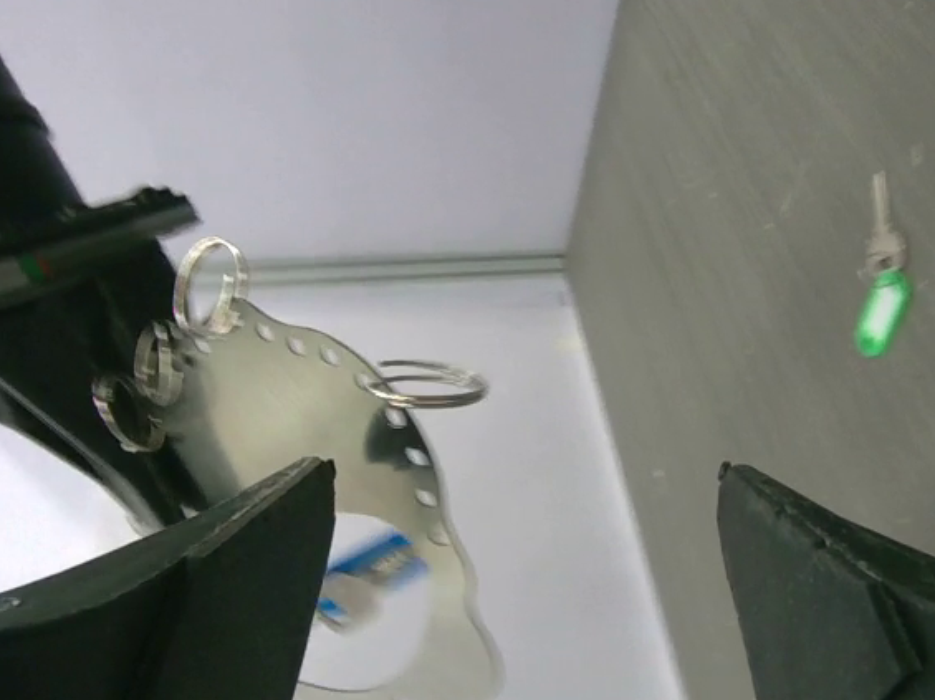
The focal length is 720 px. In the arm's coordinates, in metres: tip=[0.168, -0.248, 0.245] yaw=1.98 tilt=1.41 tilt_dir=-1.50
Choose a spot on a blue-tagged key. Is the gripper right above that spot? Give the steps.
Blue-tagged key: pixel (386, 560)
Going straight down, the gripper lands at: (527, 475)
Gap right in the picture ≈ -0.010 m
Gap up in the picture ≈ -0.027 m
Picture right, in the arm's axes = (cos(yaw), sin(yaw)) = (cos(1.98), sin(1.98)) = (-0.398, 0.917)
Picture up, in the arm's axes = (-sin(yaw), cos(yaw)) = (-0.917, -0.398)
Move = gap right * picture right + gap up * picture up = -0.010 * (-0.398, 0.917) + (-0.027) * (-0.917, -0.398) = (0.029, 0.002) m
Target = tip + move = (0.168, -0.248) + (0.029, 0.002) = (0.197, -0.246) m
Distance to move = sqrt(0.029^2 + 0.002^2) = 0.029 m
Lined up (within 0.02 m)? 0.029 >= 0.02, so no
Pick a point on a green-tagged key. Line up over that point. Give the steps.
Green-tagged key: pixel (887, 302)
Going straight down, the gripper lands at: (527, 475)
Gap right in the picture ≈ -0.181 m (measured parallel to the ground, though from here the point appears right of the landing spot)
Gap up in the picture ≈ -0.056 m (measured parallel to the ground, though from here the point appears above the landing spot)
Picture right, in the arm's axes = (cos(yaw), sin(yaw)) = (cos(1.98), sin(1.98)) = (-0.398, 0.917)
Picture up, in the arm's axes = (-sin(yaw), cos(yaw)) = (-0.917, -0.398)
Move = gap right * picture right + gap up * picture up = -0.181 * (-0.398, 0.917) + (-0.056) * (-0.917, -0.398) = (0.123, -0.144) m
Target = tip + move = (0.168, -0.248) + (0.123, -0.144) = (0.291, -0.392) m
Distance to move = sqrt(0.123^2 + (-0.144)^2) = 0.189 m
Lined up before moving (within 0.02 m)? 0.189 >= 0.02, so no
